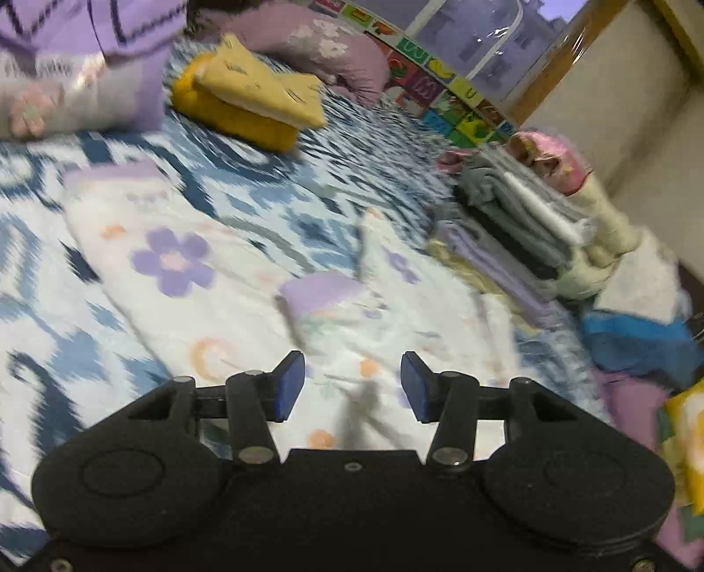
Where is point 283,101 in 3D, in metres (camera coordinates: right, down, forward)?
(-0.080, -0.209, 0.328)

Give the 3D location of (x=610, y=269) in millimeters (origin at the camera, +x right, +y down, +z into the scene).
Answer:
(810, -49, 804)

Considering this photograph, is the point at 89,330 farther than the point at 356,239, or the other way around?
the point at 356,239

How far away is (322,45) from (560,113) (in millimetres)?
1334

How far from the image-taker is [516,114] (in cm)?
145.3

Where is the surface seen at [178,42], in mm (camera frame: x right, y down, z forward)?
(-441, -608, 570)

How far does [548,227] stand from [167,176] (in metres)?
0.513

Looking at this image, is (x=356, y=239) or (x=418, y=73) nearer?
(x=356, y=239)

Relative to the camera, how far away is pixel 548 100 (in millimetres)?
1342

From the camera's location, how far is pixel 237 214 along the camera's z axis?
0.263 m

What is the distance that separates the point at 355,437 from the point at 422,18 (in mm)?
1828

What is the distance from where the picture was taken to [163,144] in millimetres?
264

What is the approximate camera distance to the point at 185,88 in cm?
30.4

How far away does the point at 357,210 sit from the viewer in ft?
1.371

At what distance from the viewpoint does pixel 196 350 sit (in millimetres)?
150

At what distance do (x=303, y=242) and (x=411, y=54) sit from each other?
154.6 centimetres

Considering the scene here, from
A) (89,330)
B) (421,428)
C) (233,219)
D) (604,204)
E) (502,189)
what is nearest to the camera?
(89,330)

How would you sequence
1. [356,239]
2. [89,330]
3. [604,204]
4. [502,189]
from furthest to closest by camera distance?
[604,204] > [502,189] > [356,239] > [89,330]

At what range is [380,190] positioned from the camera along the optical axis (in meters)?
0.525

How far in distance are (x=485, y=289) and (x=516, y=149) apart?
1.919ft

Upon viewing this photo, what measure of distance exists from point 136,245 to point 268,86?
0.263 meters

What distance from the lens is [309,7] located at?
119.8 centimetres
